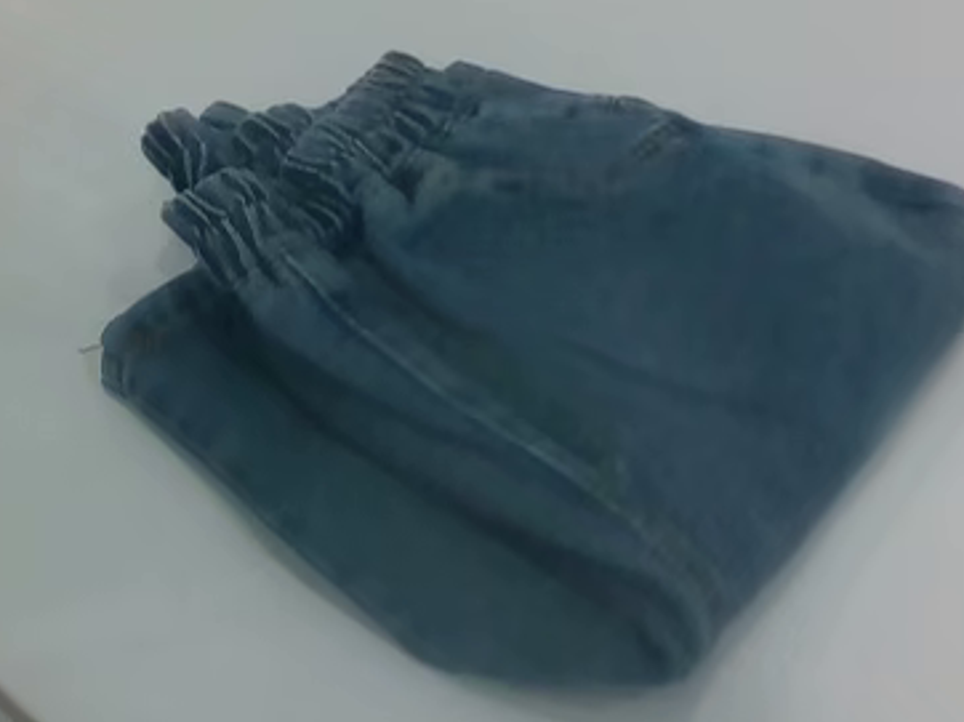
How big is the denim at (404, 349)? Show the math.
Real span ≈ 25.3 cm
Endpoints: (161, 288), (856, 464)
Span in pixels = √((856 − 161)² + (464 − 288)²) = 717 px
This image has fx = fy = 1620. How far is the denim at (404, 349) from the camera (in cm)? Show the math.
Distance = focal length × real span ÷ span in pixels = 1620 × 25.3 ÷ 717 = 57.2 cm
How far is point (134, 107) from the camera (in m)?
0.71
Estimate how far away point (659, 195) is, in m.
0.63
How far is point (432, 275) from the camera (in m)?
0.59
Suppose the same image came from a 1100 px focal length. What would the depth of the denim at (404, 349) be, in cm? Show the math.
Distance = focal length × real span ÷ span in pixels = 1100 × 25.3 ÷ 717 = 38.8 cm
